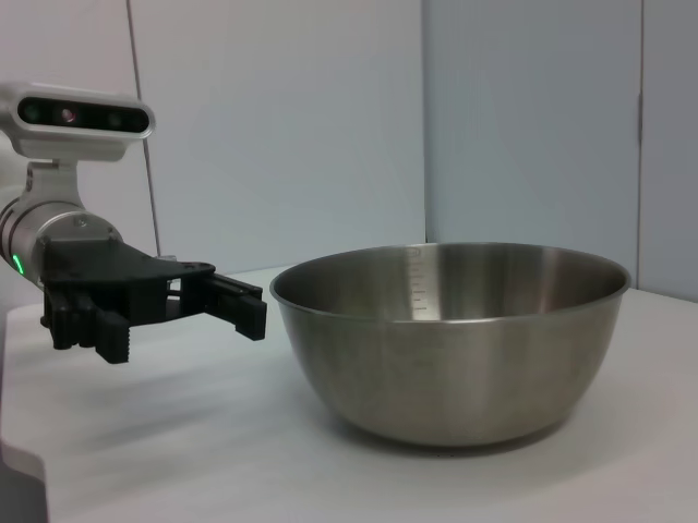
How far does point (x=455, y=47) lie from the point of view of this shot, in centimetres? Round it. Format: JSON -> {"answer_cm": 90}
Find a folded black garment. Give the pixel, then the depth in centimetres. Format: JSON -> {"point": null, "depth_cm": null}
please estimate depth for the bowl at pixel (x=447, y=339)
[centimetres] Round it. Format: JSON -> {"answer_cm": 32}
